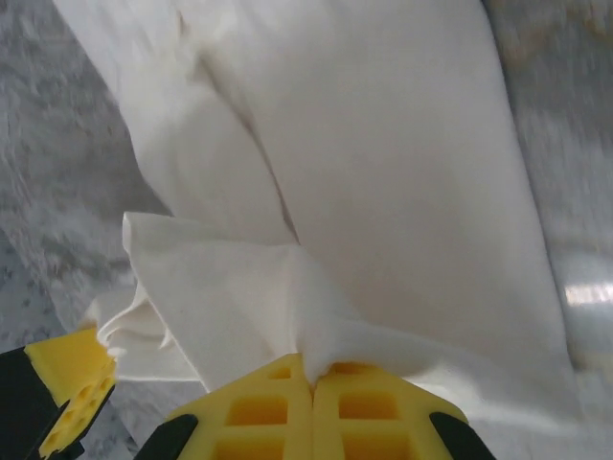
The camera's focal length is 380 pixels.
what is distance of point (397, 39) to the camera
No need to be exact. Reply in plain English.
6 in, roughly.

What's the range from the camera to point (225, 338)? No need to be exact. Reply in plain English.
6 in.

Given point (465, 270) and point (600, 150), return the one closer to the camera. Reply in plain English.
It's point (600, 150).

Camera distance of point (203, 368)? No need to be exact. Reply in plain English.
The camera is 5 in from point (203, 368).

